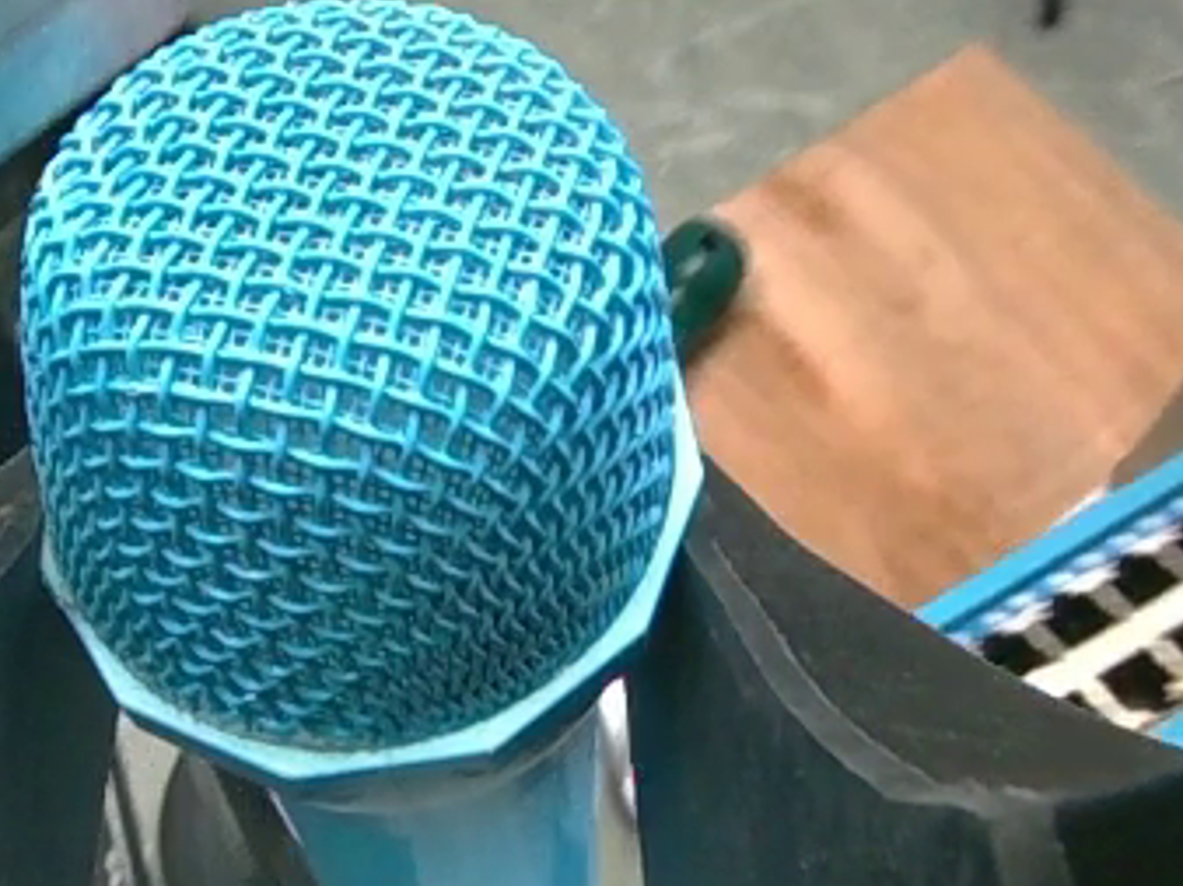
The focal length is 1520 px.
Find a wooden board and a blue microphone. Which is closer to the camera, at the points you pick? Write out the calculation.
Wooden board: at (978, 313), depth: about 57.8 cm
Blue microphone: at (369, 467), depth: about 8.7 cm
Comparison: 8.7 < 57.8
Closer to the camera: blue microphone
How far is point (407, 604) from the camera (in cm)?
9.2
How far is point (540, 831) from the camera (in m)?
0.130
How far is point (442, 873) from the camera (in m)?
0.127
